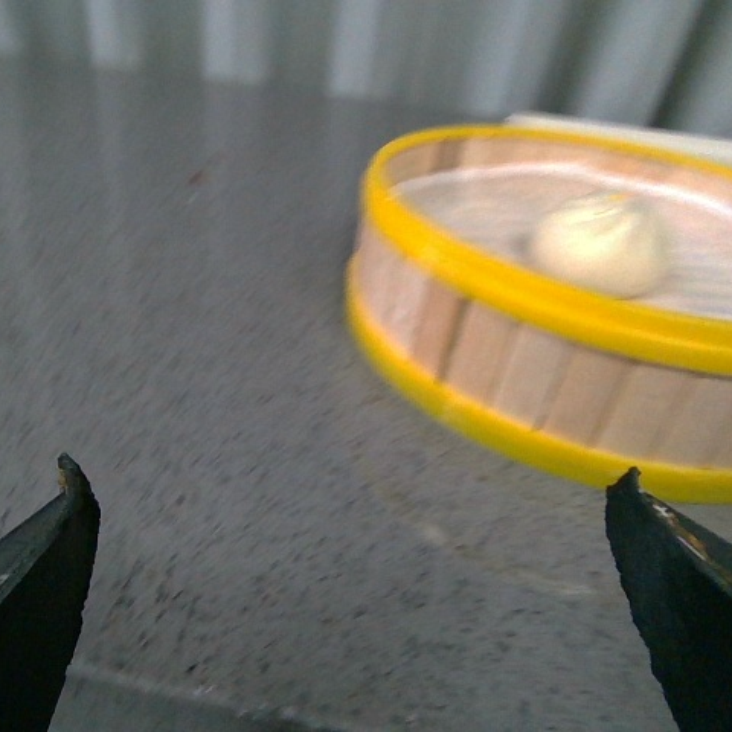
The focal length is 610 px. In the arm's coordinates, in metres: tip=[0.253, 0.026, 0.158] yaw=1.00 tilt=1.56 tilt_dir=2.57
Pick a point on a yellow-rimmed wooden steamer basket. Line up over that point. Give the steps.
Yellow-rimmed wooden steamer basket: pixel (586, 385)
Going straight down, the gripper lands at: (310, 725)
Offset right in the image ≈ 0.084 m
Offset up in the image ≈ 0.082 m
Image right, in the arm's axes = (cos(yaw), sin(yaw)) = (cos(1.00), sin(1.00)) = (0.540, 0.841)
Image up, in the arm's axes = (-sin(yaw), cos(yaw)) = (-0.841, 0.540)
Move = offset right · image right + offset up · image up = 0.084 · (0.540, 0.841) + 0.082 · (-0.841, 0.540) = (-0.024, 0.115) m
Target = tip + move = (0.253, 0.026) + (-0.024, 0.115) = (0.229, 0.141) m
Distance to move = √((-0.024)² + 0.115²) = 0.117 m
Lined up already (within 0.02 m)? 0.117 ≥ 0.02, so no
